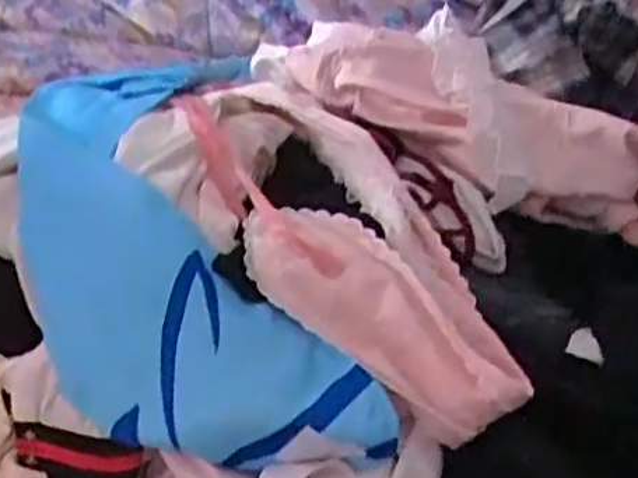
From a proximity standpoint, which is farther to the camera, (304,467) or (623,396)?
(623,396)

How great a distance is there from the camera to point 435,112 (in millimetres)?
833

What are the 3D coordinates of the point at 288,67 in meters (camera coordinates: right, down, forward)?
(-0.031, -0.178, 0.867)

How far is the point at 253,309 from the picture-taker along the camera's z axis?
22.35 inches

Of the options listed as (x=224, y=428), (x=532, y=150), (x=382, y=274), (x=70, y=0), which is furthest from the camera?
(x=70, y=0)

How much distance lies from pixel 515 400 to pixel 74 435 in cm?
30.8

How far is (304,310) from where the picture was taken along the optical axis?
57.4 centimetres

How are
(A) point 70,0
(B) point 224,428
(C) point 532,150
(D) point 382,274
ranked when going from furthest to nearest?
(A) point 70,0
(C) point 532,150
(D) point 382,274
(B) point 224,428

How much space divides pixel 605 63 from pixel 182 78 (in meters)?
0.62

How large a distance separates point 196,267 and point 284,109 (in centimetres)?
25.4

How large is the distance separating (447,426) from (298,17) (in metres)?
0.69

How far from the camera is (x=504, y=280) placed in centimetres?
77.3

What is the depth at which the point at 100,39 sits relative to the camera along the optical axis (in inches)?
43.63

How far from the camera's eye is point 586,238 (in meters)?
0.88

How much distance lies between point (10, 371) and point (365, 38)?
0.51m

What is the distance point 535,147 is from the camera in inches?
33.85

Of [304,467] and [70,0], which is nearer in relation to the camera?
[304,467]

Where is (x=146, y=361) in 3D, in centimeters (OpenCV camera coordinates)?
(-11.3, 8.0, 54.4)

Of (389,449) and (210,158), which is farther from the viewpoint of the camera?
(210,158)

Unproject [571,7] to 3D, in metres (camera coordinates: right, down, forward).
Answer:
(0.332, -0.304, 1.103)

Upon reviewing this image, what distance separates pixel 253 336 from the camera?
0.56 metres

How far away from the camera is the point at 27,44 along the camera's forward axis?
1087 mm

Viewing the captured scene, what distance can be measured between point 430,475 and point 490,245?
0.25 metres
